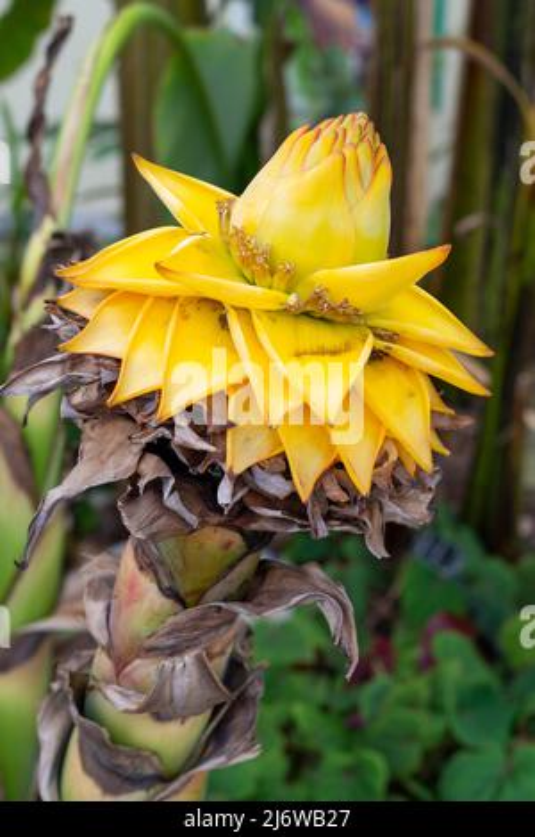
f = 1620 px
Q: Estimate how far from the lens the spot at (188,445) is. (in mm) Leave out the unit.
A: 589
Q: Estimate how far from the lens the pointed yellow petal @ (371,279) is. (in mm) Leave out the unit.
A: 596
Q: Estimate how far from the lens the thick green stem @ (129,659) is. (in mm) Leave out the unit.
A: 687
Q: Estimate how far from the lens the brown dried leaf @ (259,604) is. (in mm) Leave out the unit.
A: 660
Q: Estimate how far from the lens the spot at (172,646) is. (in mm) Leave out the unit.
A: 666
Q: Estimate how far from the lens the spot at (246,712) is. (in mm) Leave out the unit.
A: 724
